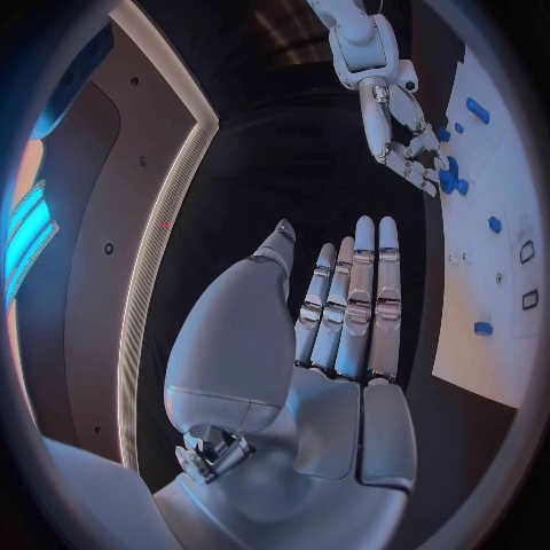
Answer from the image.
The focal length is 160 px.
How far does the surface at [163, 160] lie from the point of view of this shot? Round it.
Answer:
97 cm
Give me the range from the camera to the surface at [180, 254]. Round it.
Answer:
96 cm
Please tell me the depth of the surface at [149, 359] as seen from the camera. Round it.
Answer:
88 cm
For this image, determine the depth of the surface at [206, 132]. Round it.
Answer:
119 cm
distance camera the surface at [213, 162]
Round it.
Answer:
109 cm
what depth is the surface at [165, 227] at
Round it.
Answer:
106 cm
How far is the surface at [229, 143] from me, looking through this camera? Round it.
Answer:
108 cm
